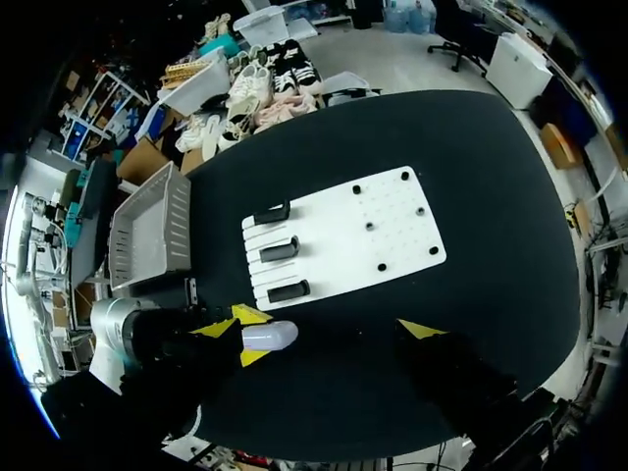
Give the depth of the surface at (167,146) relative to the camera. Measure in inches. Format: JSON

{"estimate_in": 46.6}

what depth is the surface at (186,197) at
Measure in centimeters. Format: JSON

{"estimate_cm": 39.1}

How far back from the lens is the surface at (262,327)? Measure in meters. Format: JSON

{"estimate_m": 0.170}

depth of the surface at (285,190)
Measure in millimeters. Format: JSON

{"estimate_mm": 343}

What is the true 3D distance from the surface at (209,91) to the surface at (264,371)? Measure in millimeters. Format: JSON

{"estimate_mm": 1231}

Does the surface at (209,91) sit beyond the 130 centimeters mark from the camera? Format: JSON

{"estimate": false}

